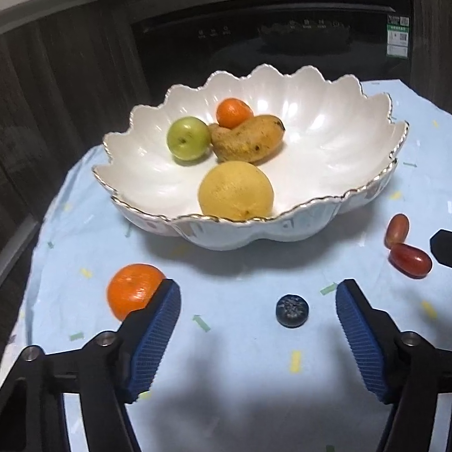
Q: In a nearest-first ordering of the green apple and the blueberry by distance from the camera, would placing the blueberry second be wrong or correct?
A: wrong
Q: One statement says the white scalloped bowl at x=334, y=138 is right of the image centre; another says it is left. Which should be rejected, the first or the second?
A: the second
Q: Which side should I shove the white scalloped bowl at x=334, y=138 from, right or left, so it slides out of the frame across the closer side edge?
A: left
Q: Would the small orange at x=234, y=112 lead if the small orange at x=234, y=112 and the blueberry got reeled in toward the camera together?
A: no
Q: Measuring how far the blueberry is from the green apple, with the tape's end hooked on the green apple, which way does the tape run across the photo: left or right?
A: right
